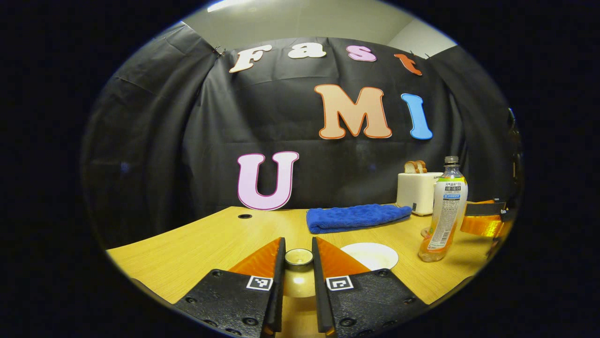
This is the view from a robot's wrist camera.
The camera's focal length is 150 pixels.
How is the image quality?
Fairly clear, with strong fisheye distortion and dark corners.
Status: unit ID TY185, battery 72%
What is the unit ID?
The unit ID is TY185.
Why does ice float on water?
Ice floats because it is less dense than liquid water.
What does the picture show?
A fisheye view over a gripper's two fingers shows a wooden table with a blue towel, a plastic bottle and a white plate, in front of a black curtain with colourful letters on it.
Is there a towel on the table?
Yes, there is.
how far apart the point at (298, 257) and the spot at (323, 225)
approximately 27.6 centimetres
